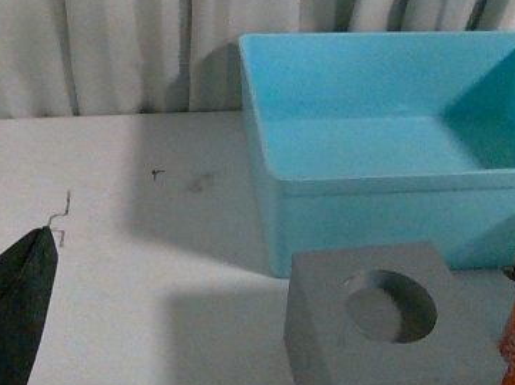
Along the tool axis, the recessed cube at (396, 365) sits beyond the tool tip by 4.0in.
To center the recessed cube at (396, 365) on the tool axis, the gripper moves 3.0in right and 6.9in down.
